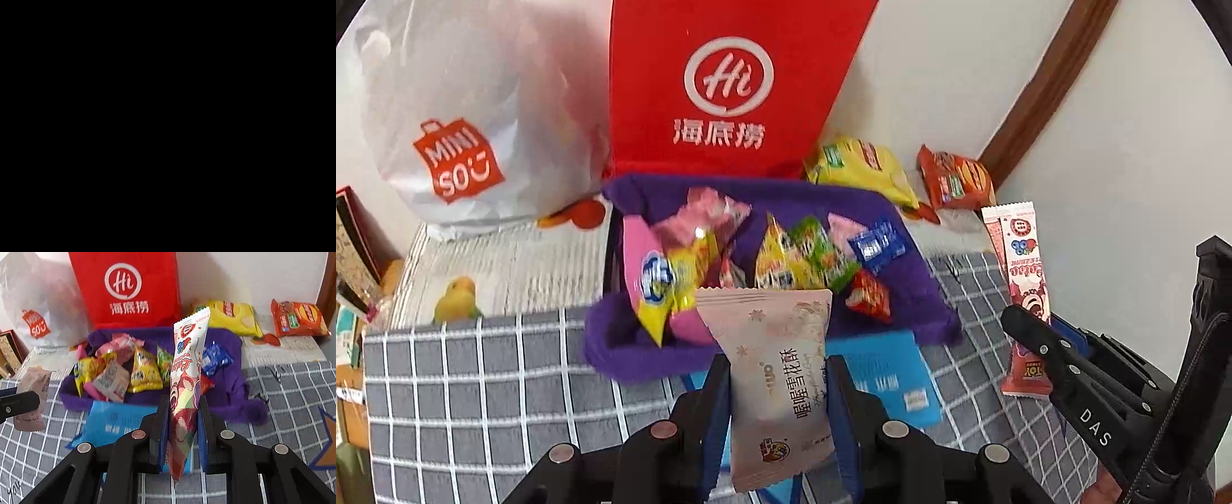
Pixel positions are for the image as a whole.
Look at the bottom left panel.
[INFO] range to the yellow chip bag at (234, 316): 417 mm
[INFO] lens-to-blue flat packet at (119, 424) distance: 213 mm
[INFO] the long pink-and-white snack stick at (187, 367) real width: 18 mm
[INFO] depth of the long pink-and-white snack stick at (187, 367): 108 mm
